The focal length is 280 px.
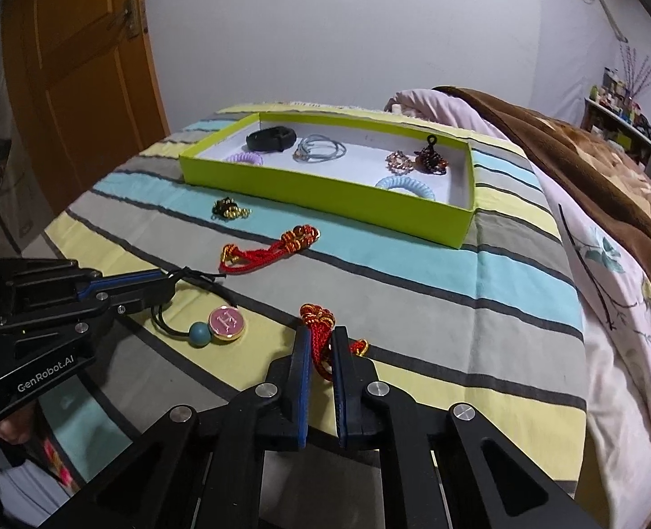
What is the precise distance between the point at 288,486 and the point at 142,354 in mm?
109

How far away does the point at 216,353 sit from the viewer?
0.136 metres

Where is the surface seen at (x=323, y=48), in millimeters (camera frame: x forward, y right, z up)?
(991, 0, 985)

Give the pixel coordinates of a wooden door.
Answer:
(81, 75)

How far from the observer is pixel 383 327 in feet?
0.486

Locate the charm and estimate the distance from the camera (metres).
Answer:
(228, 321), 0.140 metres

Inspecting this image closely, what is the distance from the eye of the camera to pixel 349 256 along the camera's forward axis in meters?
0.185

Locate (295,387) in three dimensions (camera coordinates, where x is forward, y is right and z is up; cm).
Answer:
(8.1, -0.9, -3.8)

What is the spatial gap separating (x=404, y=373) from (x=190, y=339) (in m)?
0.115

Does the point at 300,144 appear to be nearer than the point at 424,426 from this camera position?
No

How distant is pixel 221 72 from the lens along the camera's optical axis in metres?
1.010

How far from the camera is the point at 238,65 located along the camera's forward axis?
3.283ft

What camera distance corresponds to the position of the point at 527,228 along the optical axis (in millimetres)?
198

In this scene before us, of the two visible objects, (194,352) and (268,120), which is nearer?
(194,352)

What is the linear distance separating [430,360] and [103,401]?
18.6cm

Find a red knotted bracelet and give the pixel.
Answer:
[318, 317]

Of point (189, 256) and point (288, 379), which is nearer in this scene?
point (288, 379)

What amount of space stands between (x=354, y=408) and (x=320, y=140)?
31.6cm

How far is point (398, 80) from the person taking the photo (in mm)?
1122

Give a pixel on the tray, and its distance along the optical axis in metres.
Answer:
[320, 188], 0.202 metres

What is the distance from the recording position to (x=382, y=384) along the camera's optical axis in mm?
81
